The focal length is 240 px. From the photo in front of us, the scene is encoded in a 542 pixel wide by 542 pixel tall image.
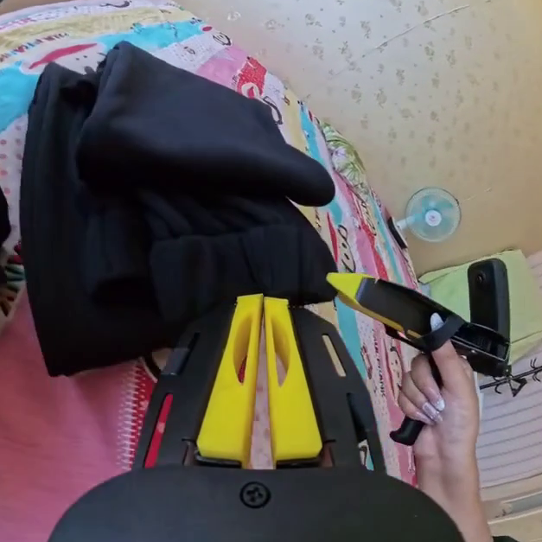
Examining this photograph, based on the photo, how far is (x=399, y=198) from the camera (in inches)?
63.54

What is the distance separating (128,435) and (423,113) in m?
1.765

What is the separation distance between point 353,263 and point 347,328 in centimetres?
24.1

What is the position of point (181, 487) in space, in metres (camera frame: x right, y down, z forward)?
(-0.021, 0.049, 0.039)

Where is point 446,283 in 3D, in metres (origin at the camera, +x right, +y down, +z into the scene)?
(1.700, 0.071, 2.013)

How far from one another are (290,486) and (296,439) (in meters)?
0.018

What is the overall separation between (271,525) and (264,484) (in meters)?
0.010

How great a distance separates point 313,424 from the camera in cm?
6.3

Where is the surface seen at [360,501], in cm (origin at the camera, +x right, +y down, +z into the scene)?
(2.1, 5.2, 3.7)

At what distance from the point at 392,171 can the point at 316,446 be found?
1780mm

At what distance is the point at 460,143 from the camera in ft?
3.922

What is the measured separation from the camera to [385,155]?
139.0cm

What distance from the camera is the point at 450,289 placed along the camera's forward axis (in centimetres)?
196.8

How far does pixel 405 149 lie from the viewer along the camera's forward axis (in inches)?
52.28

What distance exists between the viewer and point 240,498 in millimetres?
39

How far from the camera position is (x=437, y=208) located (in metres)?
1.319

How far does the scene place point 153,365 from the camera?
18.3 cm
